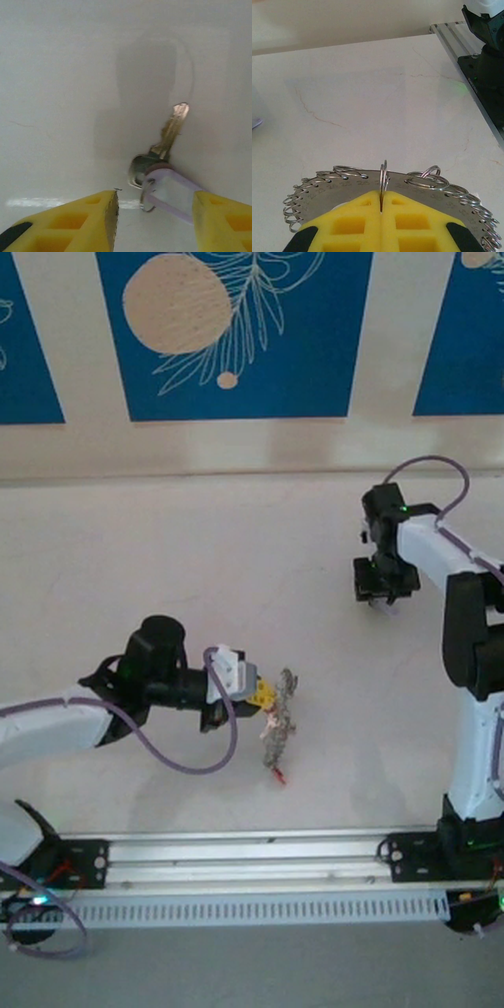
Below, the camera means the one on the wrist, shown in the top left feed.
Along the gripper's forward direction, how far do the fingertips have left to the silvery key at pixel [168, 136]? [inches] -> 1.0 in
